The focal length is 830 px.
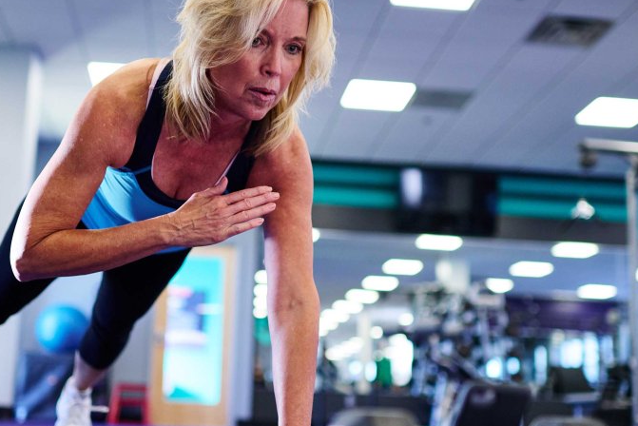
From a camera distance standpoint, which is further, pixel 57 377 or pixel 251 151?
pixel 57 377

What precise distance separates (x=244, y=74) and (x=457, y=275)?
10706 millimetres

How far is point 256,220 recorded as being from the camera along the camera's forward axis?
1475 mm

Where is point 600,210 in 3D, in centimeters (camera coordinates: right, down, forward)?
(305, -2, 914)

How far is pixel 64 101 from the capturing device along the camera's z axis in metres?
7.53

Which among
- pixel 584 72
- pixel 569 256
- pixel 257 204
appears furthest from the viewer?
pixel 569 256

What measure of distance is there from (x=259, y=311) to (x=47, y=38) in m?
10.0

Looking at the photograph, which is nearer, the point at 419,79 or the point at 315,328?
the point at 315,328

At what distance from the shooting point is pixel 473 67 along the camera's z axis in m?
6.54

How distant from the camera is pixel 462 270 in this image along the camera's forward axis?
11.9 metres

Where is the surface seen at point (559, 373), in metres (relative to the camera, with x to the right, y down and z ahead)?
(2.27, 1.51, 7.91)

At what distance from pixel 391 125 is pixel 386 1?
2.37 meters

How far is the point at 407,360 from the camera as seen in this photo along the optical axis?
19.3 m

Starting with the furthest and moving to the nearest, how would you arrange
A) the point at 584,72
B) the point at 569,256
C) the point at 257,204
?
the point at 569,256, the point at 584,72, the point at 257,204

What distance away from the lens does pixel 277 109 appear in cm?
161

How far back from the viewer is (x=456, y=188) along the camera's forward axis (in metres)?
9.01

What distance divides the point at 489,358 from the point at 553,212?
7.85ft

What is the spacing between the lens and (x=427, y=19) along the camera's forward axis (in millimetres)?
5714

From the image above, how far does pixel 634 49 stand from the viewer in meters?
6.19

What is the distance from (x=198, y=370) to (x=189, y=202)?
7.27 meters

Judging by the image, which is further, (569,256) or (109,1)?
(569,256)

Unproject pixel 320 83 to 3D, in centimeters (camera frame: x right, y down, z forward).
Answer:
(0, -26, 165)

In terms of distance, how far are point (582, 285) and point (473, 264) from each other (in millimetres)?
3155
